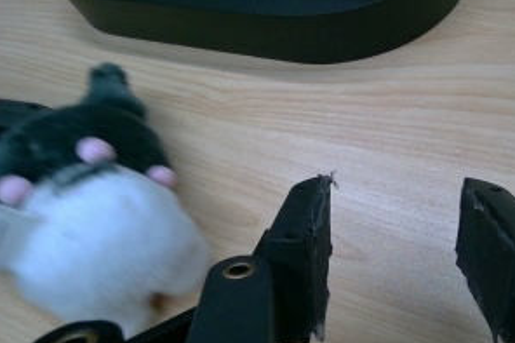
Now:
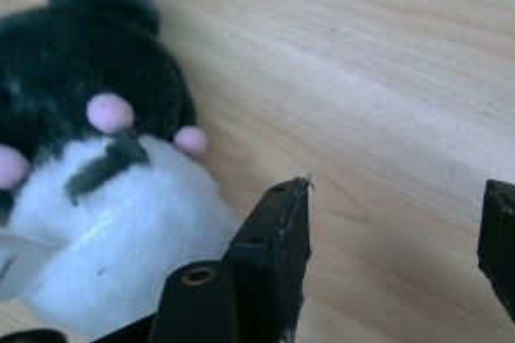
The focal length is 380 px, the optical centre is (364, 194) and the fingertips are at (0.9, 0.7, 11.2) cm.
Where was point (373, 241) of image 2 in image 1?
[367, 276]
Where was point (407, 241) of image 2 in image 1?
[399, 271]
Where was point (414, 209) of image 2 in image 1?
[403, 243]
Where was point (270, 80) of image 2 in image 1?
[270, 159]
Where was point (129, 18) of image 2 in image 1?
[122, 108]
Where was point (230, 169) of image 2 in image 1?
[236, 230]
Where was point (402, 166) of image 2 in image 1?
[387, 207]
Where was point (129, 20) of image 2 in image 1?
[122, 109]
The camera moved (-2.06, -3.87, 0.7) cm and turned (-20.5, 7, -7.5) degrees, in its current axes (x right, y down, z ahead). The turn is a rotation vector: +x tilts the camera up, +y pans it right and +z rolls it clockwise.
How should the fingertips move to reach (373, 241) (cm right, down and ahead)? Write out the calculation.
In image 1: (367, 276)
Lens distortion: small
With the camera's turn undone = (367, 276) rotated by (20.5, -7, 7.5) degrees = (319, 135)
Shift in y = 135 − 241 = -106 px
Pixels from centre = 135 − 194 = -59 px
Depth = (focal length × move down − pixels from centre × move ahead) / shift = (380 × (-3.87) − (-59) × 0.7) / (-106) = (-1470.6 − (-41.3)) / (-106) = -1429.3 / (-106) = 13.5 cm
Right of the camera = (x − centre x) × depth / focal length = (373 − 364) × 13.5 / 380 = 0.3 cm
Down from the camera = (y − centre y) × depth / focal length = (241 − 194) × 13.5 / 380 = 1.7 cm
From the fingertips = (right, down, depth) − fingertips = (0.3, 1.7, 13.5) − (0.9, 0.7, 11.2) = (-0.6, 1.0, 2.3) cm
Between the fingers? no
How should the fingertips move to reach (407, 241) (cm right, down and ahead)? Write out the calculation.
In image 1: (399, 271)
Lens distortion: small
With the camera's turn undone = (399, 271) rotated by (20.5, -7, 7.5) degrees = (351, 135)
Shift in y = 135 − 241 = -106 px
Pixels from centre = 135 − 194 = -59 px
Depth = (focal length × move down − pixels from centre × move ahead) / shift = (380 × (-3.87) − (-59) × 0.7) / (-106) = (-1470.6 − (-41.3)) / (-106) = -1429.3 / (-106) = 13.5 cm
Right of the camera = (x − centre x) × depth / focal length = (407 − 364) × 13.5 / 380 = 1.5 cm
Down from the camera = (y − centre y) × depth / focal length = (241 − 194) × 13.5 / 380 = 1.7 cm
From the fingertips = (right, down, depth) − fingertips = (1.5, 1.7, 13.5) − (0.9, 0.7, 11.2) = (0.6, 1.0, 2.3) cm
Between the fingers? no
